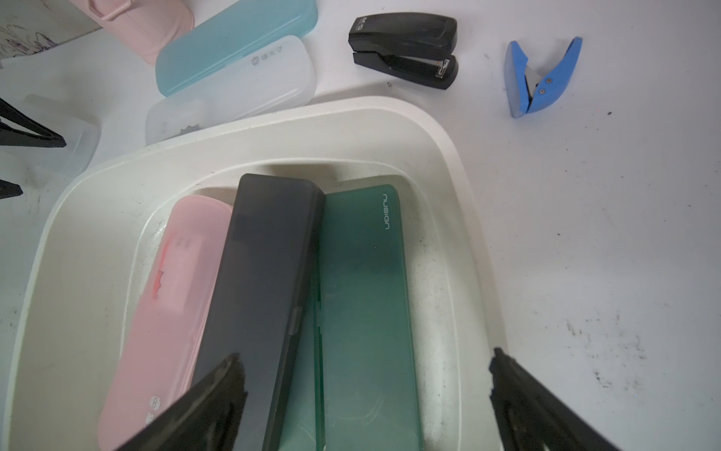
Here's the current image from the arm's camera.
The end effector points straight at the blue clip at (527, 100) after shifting 5.1 in right and 3.2 in up.
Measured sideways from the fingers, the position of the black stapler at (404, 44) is 1.4 in right.
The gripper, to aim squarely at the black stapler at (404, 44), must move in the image up.
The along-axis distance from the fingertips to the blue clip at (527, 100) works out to 6.2 in.
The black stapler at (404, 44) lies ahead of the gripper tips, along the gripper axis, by 7.8 in.
